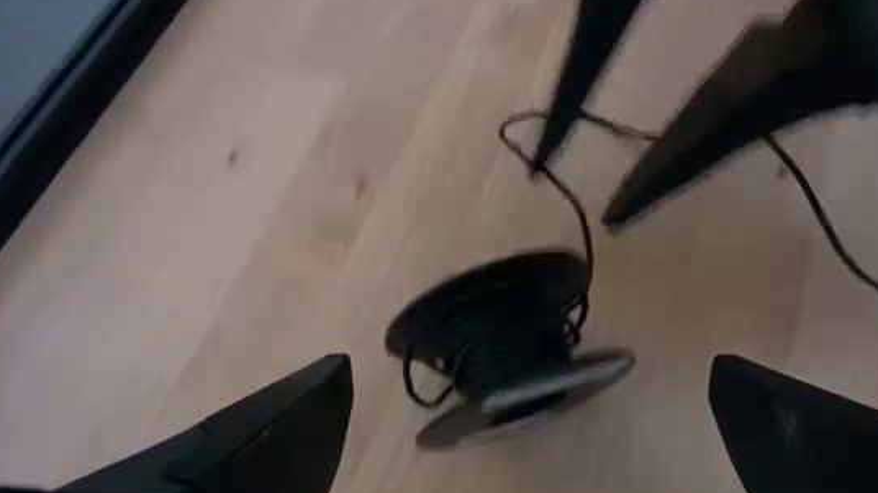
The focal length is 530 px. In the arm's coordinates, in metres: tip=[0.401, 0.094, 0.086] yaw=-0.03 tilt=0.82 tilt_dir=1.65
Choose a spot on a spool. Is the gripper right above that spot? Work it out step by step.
Spool: at (506, 338)
Spot straight below the gripper: (545, 454)
Error right in the image ≈ -0.009 m
Error up in the image ≈ 0.025 m
Image right, in the arm's axes = (cos(yaw), sin(yaw)) = (cos(-0.03), sin(-0.03)) = (1.000, -0.030)
Image up, in the arm's axes = (-sin(yaw), cos(yaw)) = (0.030, 1.000)
Move = error right × image right + error up × image up = -0.009 × (1.000, -0.030) + 0.025 × (0.030, 1.000) = (-0.008, 0.025) m
Goal = tip + move = (0.401, 0.094) + (-0.008, 0.025) = (0.393, 0.119) m
Length of the move = √((-0.008)² + 0.025²) = 0.026 m
Lined up (within 0.02 m)? 0.026 ≥ 0.02, so no
